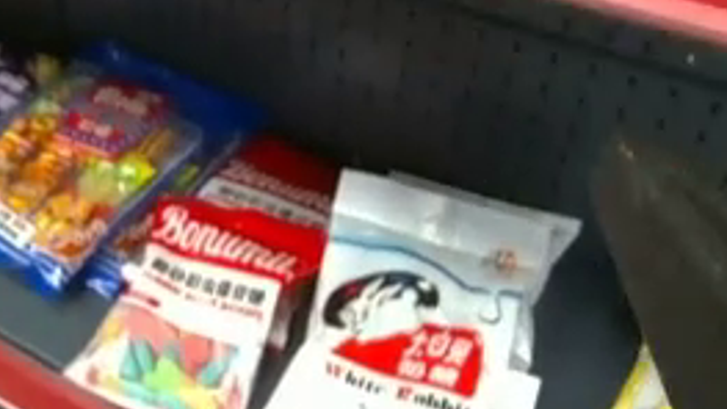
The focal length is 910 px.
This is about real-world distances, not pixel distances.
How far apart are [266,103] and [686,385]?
659mm

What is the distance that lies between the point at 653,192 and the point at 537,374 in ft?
1.673

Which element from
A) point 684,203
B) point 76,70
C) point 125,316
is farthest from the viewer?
point 76,70

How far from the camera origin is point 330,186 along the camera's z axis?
713 mm

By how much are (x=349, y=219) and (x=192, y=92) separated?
19.4 centimetres

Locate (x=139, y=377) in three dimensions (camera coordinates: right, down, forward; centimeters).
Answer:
(-14.0, 10.9, 56.1)

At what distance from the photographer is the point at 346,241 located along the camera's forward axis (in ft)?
2.008

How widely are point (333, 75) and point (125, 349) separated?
0.267 m

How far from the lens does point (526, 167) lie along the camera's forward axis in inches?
27.10

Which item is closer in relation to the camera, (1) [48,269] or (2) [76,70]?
(1) [48,269]

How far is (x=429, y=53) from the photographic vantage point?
0.660 metres

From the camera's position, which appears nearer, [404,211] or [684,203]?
[684,203]

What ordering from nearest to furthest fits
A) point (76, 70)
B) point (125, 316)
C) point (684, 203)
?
point (684, 203)
point (125, 316)
point (76, 70)

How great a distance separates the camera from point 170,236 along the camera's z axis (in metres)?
0.615

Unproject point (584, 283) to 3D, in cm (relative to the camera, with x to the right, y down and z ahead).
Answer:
(14.8, 5.4, 67.7)

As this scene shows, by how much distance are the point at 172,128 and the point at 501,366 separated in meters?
0.308

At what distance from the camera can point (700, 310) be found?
0.367 ft

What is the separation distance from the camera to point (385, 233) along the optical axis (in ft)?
2.042

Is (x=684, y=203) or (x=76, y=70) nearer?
(x=684, y=203)

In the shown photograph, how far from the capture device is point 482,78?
655 millimetres

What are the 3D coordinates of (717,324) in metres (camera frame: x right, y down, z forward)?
(0.037, 0.013, 0.109)

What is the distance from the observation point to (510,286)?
1.972 feet

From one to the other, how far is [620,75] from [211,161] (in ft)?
0.964
